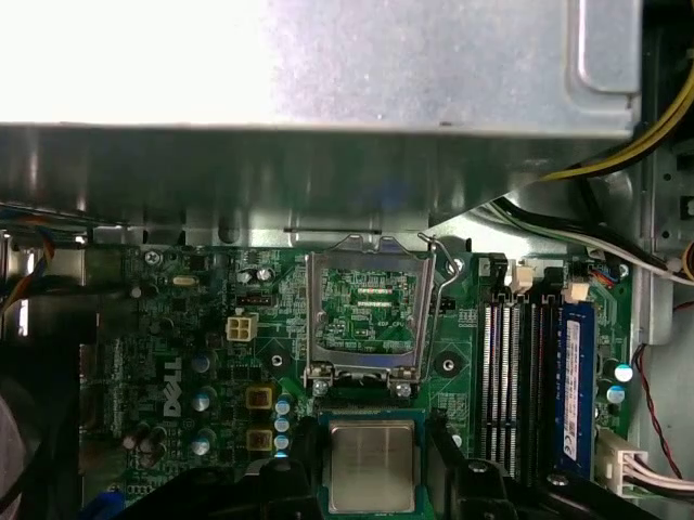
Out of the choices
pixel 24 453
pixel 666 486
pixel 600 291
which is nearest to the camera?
pixel 24 453

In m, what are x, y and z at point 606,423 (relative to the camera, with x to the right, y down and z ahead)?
(0.114, 0.068, 0.185)

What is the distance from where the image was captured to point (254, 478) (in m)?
0.11

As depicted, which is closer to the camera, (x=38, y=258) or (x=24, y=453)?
(x=24, y=453)

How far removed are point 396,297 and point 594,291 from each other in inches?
3.44

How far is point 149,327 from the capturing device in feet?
0.62

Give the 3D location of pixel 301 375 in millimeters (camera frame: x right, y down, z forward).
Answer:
(-19, 48, 189)

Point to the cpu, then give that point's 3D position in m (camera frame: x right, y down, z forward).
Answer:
(371,467), at (0.009, 0.069, 0.147)

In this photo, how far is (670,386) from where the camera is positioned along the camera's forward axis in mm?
203

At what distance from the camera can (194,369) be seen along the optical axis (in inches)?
7.45

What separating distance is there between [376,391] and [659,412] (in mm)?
138

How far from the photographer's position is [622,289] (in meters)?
0.19

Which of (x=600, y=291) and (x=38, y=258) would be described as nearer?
(x=38, y=258)

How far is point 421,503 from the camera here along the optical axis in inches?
5.84

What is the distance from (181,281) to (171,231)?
25 millimetres

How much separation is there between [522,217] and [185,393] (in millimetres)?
165

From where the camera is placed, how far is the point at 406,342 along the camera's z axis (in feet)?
0.62

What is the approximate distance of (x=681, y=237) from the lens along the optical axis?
19.1 cm
